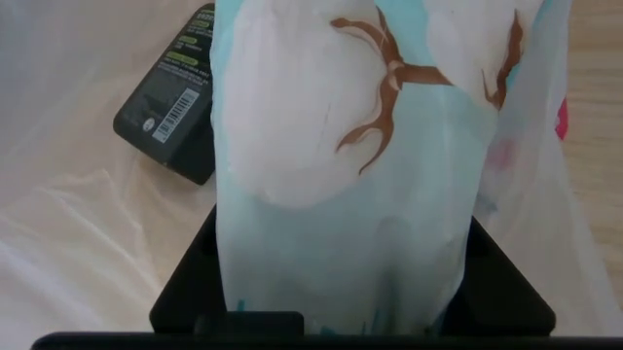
i need the depth for the spot at pixel (135, 249)
Roughly is fine. Answer in a sentence.
The spot at pixel (135, 249) appears at a camera distance of 177 mm.
Let me know the depth of the spot at pixel (143, 296). Roughly is fine. Answer in a sentence.
The spot at pixel (143, 296) is at a depth of 166 mm.
Estimate the distance from the camera to the spot at pixel (83, 192). Roughly is fine. Answer in a sentence.
The spot at pixel (83, 192) sits 202 mm from the camera.
